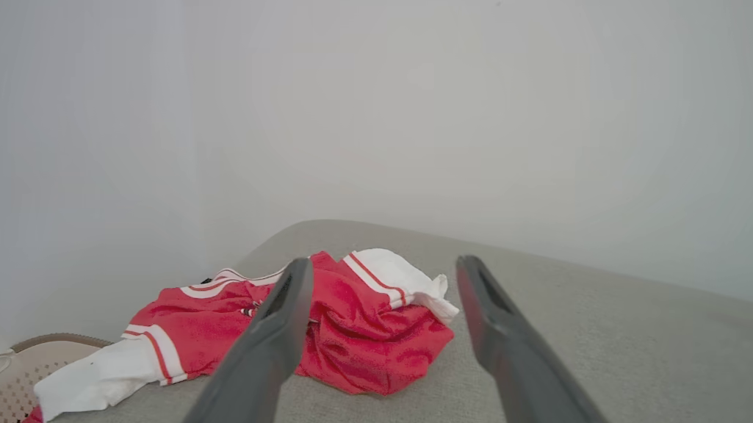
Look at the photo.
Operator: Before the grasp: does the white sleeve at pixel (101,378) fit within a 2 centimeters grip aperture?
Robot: No
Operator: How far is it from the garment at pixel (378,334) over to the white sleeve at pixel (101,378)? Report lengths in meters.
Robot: About 0.21 meters
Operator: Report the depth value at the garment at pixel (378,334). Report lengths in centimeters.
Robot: About 26 centimeters
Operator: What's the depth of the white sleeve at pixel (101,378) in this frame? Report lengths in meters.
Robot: About 0.26 meters
